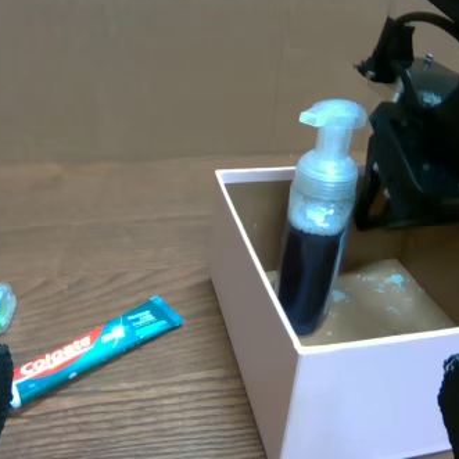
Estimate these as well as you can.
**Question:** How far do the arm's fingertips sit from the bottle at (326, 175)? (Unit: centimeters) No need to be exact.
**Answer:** 21 centimetres

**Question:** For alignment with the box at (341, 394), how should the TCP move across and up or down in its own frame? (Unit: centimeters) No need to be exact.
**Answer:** right: 6 centimetres, then down: 10 centimetres

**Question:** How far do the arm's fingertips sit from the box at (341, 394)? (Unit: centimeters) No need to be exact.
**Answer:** 14 centimetres

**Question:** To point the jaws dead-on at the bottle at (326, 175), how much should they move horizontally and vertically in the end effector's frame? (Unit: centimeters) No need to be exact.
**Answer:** right: 7 centimetres, then down: 3 centimetres

